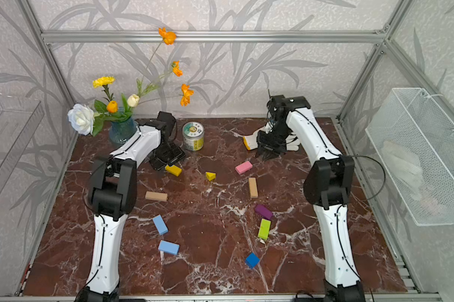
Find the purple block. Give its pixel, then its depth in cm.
(265, 211), 94.8 cm
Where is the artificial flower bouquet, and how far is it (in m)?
(83, 119), 0.760 m
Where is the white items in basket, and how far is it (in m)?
(405, 165), 0.788 m
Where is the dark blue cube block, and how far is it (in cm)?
(252, 260), 84.2 cm
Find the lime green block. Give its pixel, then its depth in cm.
(263, 232), 89.4 cm
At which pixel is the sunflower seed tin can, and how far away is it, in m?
(194, 132), 1.070 m
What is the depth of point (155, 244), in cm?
87.6
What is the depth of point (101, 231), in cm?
62.5
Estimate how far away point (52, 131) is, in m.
1.081
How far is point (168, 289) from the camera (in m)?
0.797
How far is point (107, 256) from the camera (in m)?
0.632
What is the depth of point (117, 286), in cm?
68.3
